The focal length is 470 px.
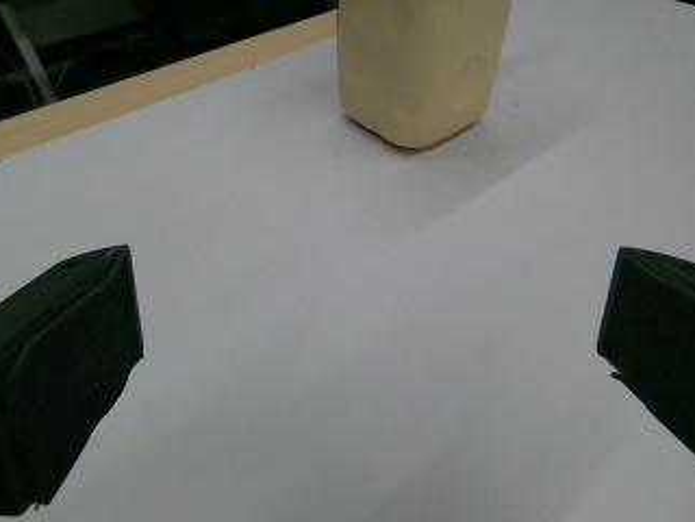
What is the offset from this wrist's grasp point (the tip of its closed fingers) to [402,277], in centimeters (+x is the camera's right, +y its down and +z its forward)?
(2.0, 0.6, 12.4)

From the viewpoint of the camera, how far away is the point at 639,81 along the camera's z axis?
37.0 centimetres

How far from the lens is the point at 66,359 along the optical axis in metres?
0.069

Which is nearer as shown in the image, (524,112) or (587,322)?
(587,322)

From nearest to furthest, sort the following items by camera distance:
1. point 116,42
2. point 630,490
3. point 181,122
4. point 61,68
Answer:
point 630,490
point 181,122
point 61,68
point 116,42

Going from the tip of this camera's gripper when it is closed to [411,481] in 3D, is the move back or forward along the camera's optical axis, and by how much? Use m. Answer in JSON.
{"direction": "forward", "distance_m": 0.059}

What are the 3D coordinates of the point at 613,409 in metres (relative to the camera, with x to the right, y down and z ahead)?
(0.106, 0.059, 0.189)

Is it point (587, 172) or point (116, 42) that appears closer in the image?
point (587, 172)

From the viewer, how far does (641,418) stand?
18.7cm

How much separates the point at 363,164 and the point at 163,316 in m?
0.152

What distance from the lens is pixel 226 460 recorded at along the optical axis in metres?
0.175

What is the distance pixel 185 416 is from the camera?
187 millimetres

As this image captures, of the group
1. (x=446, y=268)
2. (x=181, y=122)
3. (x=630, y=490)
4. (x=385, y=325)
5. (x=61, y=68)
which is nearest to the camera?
(x=630, y=490)

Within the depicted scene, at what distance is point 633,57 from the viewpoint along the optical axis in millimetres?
399

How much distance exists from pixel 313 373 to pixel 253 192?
0.415ft

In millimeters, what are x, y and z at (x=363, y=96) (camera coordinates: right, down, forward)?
(10, -105, 301)

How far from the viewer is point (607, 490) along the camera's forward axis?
0.168m

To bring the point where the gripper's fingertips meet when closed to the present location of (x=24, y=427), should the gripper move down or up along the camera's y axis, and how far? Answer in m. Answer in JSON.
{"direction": "down", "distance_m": 0.020}

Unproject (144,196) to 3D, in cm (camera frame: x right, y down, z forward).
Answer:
(-12.1, -3.8, 27.8)

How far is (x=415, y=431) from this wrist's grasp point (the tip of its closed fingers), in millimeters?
97

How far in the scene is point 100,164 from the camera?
0.987ft

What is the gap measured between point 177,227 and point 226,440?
128 millimetres

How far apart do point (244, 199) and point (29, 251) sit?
0.118 meters

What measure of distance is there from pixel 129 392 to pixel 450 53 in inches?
9.13

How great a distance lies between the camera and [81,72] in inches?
68.75

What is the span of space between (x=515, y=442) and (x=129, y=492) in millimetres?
144

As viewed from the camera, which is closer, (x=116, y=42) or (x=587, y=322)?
(x=587, y=322)
